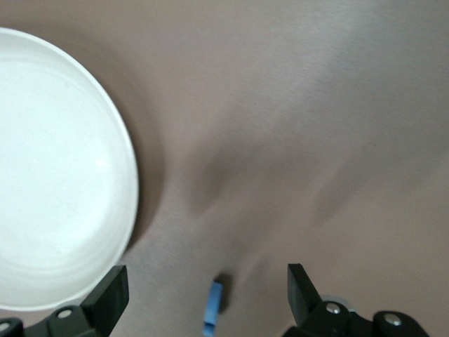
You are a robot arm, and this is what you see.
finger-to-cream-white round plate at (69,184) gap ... 12.7 cm
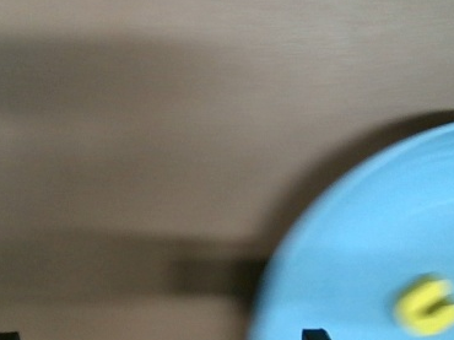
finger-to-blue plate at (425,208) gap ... 12.5 cm
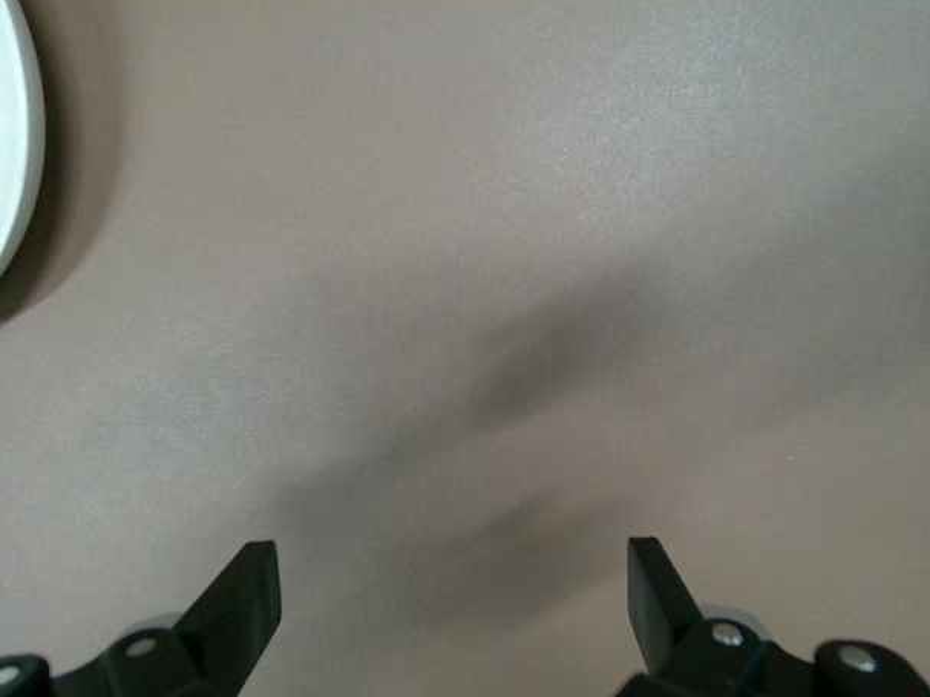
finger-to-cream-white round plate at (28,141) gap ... 19.0 cm
